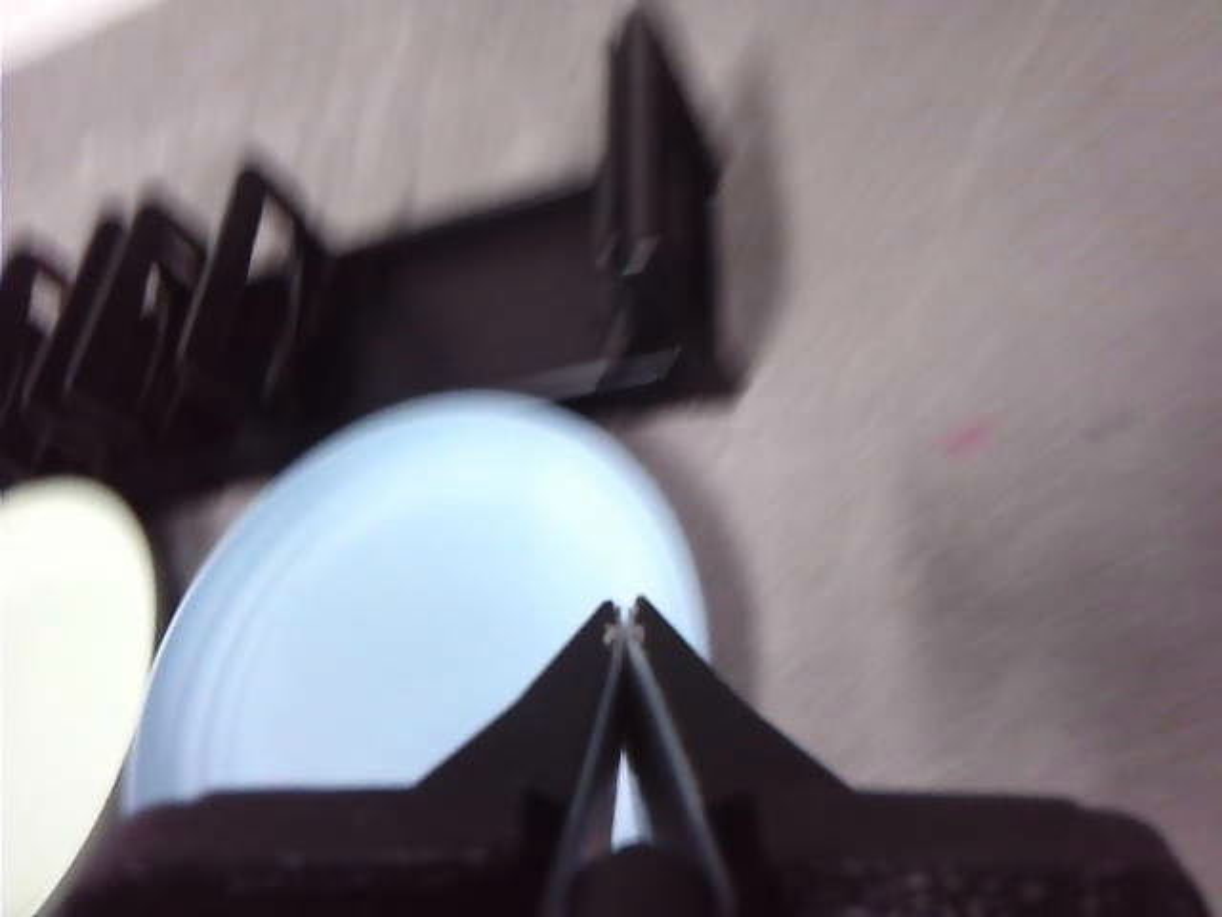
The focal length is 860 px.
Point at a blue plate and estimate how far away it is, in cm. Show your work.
Location: (411, 593)
Edges: (147, 703), (657, 488)
Span in pixels = sqrt((657 - 147)**2 + (703 - 488)**2) = 553 px
Physical span ~ 19.3 cm
Depth = focal length * physical span / span in pixels = 860 * 19.3 / 553 = 30.0 cm
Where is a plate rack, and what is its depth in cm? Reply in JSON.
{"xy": [478, 316], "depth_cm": 35.5}
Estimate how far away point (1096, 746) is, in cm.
20.7
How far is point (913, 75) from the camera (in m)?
0.330
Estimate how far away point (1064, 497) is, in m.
0.236
